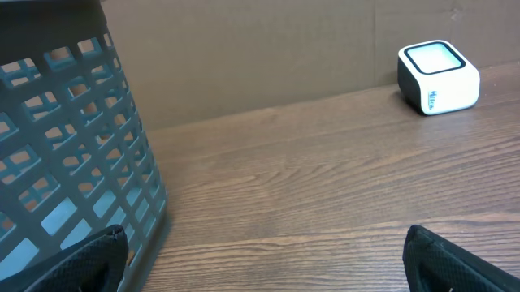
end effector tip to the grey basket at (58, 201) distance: 181 mm
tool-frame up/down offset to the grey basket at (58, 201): down 50 mm
